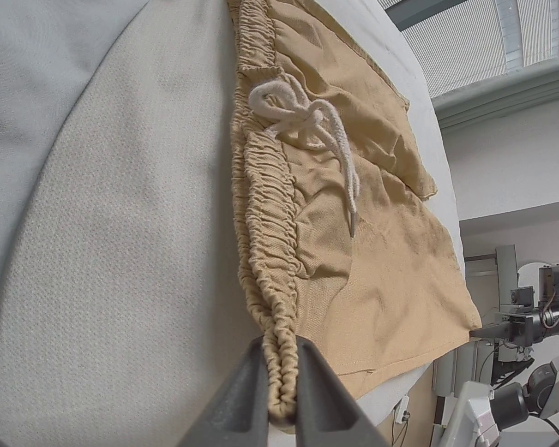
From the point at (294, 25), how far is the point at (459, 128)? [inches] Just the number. 82.5
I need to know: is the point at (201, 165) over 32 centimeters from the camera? No
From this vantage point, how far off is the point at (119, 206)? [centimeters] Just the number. 9.6
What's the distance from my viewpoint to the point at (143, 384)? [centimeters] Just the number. 8.9
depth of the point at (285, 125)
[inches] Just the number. 5.0
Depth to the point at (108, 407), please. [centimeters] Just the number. 7.5
